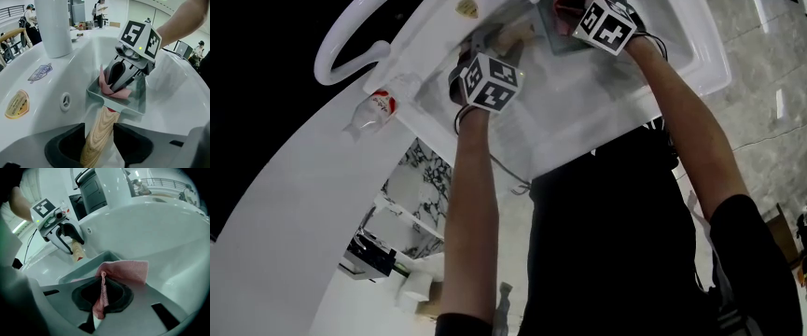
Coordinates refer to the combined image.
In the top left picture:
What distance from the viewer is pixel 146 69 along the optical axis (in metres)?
0.159

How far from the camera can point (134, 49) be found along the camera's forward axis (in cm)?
12.6

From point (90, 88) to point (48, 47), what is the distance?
0.139m

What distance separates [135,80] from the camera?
284 mm

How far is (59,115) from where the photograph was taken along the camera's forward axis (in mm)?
66

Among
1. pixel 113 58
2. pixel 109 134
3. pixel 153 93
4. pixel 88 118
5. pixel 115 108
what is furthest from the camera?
pixel 153 93

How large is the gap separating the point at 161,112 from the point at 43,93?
0.312 meters

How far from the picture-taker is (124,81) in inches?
6.70

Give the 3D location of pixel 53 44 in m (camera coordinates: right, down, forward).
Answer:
(-0.082, -0.068, 0.085)

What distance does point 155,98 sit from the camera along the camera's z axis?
0.232m

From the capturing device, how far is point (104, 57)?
30.7 centimetres

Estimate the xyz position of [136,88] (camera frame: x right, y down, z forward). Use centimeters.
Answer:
(11.8, 1.7, 24.7)

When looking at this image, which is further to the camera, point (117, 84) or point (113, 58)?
point (113, 58)

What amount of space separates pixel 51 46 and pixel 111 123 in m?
0.164

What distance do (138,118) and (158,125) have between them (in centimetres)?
7.4

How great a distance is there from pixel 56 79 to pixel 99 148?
0.342ft

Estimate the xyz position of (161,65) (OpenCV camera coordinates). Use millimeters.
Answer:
(229, -78, 233)

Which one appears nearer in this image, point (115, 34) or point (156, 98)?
point (156, 98)

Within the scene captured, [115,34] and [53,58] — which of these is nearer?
[53,58]

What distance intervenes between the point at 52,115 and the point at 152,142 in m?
0.099

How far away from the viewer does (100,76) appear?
0.688 ft

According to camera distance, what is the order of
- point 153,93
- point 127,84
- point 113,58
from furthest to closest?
point 153,93 → point 113,58 → point 127,84

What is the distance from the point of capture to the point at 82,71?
0.491 ft
